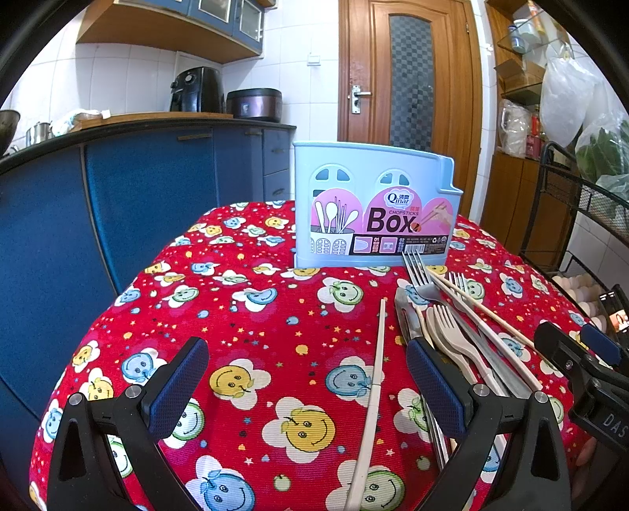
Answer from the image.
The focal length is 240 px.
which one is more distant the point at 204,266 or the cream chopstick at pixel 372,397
the point at 204,266
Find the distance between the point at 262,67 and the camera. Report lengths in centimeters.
111.9 cm
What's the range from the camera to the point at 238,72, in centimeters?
115.3 cm
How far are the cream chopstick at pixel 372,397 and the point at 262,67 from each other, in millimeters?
1706 mm
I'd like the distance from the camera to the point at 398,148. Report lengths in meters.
0.195 m
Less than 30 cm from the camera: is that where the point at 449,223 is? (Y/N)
Y
